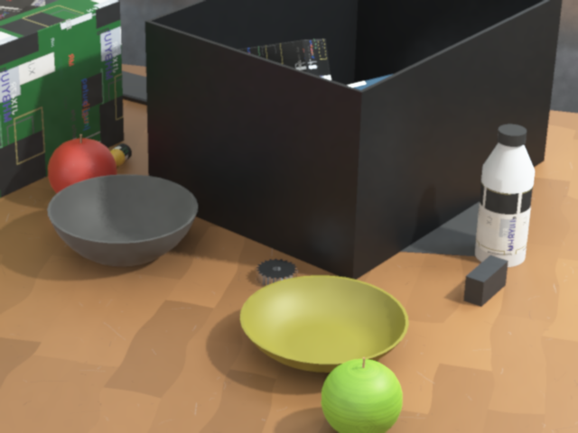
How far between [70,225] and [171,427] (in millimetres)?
370

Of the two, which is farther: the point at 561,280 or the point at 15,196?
the point at 15,196

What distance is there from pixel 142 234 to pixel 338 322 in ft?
0.91

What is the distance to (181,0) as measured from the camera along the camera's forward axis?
2.33m

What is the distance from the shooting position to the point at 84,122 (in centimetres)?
184.8

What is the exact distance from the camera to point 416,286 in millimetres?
1613

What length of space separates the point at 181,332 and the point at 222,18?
0.44 metres

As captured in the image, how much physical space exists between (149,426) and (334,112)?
38.4cm

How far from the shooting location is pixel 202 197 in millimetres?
1722

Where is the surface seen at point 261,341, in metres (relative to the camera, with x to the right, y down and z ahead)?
(-0.027, 0.123, 1.483)

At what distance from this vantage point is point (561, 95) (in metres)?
2.26

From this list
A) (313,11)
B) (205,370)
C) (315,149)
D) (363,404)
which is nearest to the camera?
(363,404)

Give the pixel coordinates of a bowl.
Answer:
[123,217]

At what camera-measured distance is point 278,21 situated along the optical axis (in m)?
1.87

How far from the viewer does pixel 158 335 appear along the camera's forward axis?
4.972 feet

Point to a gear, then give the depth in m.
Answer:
(275, 271), 1.609 m

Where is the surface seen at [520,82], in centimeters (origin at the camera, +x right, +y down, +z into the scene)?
(27.2, -15.8, 177.9)

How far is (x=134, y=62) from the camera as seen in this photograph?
239.4 centimetres

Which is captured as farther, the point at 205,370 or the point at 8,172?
the point at 8,172
